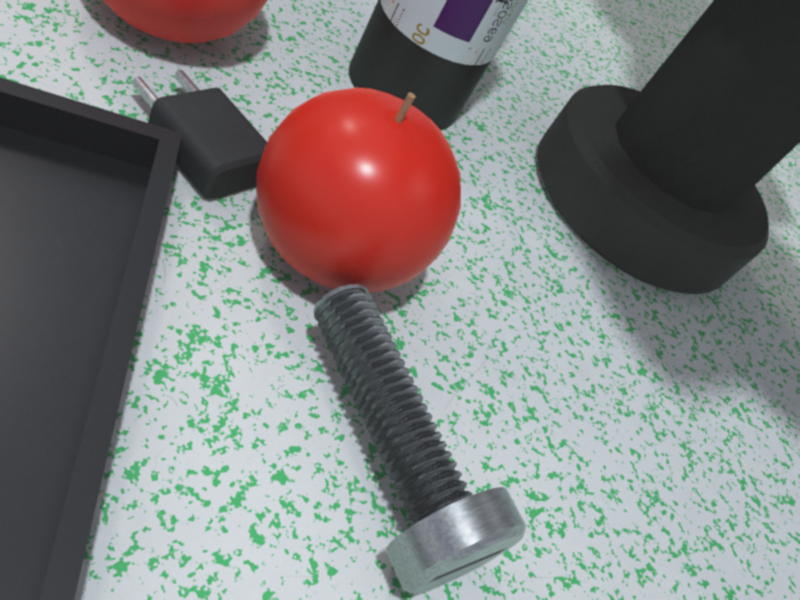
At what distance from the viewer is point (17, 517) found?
179mm

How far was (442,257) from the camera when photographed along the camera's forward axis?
1.015 ft

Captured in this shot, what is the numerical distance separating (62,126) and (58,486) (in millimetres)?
126

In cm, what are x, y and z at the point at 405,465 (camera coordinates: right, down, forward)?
(0.2, 4.7, 21.2)

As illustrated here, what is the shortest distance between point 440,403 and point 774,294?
0.803 ft

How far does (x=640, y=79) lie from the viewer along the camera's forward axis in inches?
20.25

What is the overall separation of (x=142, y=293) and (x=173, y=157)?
0.199 feet

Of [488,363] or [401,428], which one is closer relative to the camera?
[401,428]

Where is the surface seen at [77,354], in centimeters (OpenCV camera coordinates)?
(-9.1, 1.5, 21.1)

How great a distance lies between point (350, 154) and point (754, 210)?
249mm

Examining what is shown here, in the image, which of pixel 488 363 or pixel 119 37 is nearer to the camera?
pixel 488 363

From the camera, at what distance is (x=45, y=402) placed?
199mm

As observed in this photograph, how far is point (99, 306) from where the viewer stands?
8.80 inches

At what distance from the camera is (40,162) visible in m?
0.25

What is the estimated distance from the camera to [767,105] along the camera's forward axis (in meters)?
0.31

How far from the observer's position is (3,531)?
176 millimetres

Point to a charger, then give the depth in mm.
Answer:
(208, 136), 268 mm

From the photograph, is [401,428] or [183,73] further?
[183,73]
